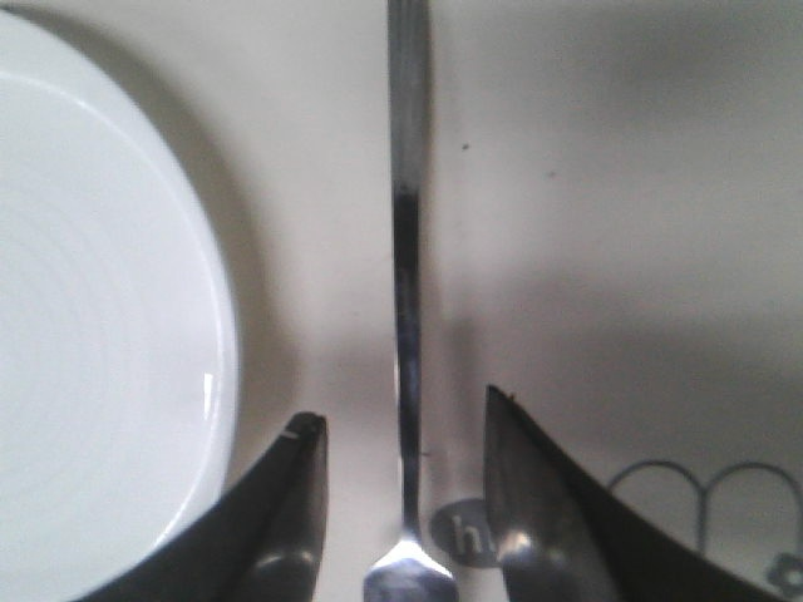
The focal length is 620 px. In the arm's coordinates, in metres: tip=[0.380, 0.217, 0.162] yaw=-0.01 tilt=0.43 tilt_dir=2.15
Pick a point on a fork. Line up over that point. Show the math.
Fork: pixel (404, 315)
Going straight down, the gripper lands at: (451, 410)
Gap right in the picture: about -0.011 m
Gap up in the picture: about 0.025 m
Picture right, in the arm's axes = (cos(yaw), sin(yaw)) = (cos(-0.01), sin(-0.01)) = (1.000, -0.010)
Picture up, in the arm's axes = (-sin(yaw), cos(yaw)) = (0.010, 1.000)
Move = gap right * picture right + gap up * picture up = -0.011 * (1.000, -0.010) + 0.025 * (0.010, 1.000) = (-0.011, 0.025) m
Goal = tip + move = (0.380, 0.217) + (-0.011, 0.025) = (0.369, 0.242) m
Distance to move = sqrt((-0.011)^2 + 0.025^2) = 0.027 m
Lined up already (within 0.02 m)? 0.027 >= 0.02, so no
